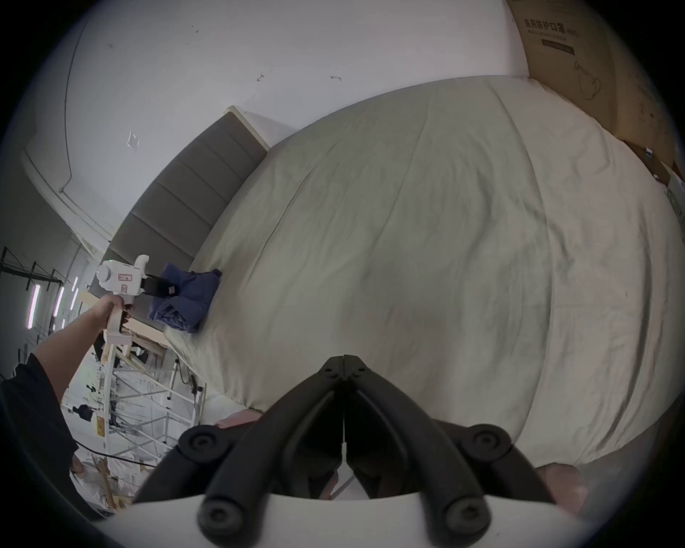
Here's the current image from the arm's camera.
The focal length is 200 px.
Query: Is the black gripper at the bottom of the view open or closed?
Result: Closed, tips together
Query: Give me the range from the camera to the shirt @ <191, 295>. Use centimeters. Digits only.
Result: 40
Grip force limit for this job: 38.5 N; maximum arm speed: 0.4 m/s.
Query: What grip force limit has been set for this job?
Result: The grip force limit is 38.5 N.
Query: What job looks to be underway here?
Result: Someone seems to be handling a piece of folded or bundled fabric on a bed with a hand-held gripper.
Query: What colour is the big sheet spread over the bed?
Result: The sheet is a pale greyish beige.
